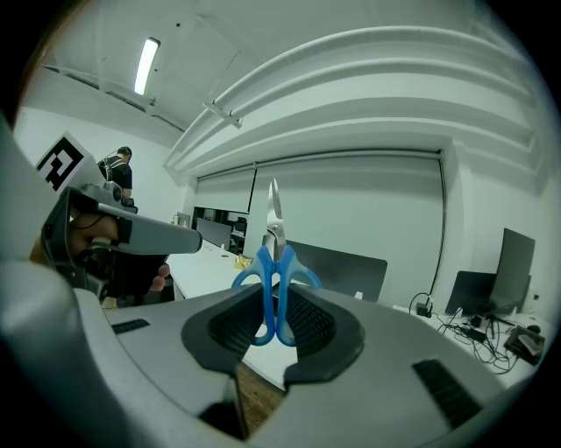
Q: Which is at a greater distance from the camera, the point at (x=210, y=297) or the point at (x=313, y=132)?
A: the point at (x=313, y=132)
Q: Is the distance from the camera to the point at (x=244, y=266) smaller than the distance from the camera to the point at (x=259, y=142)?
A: yep
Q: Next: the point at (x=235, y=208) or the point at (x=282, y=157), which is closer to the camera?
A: the point at (x=282, y=157)
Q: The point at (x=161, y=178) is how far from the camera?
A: about 7.5 ft
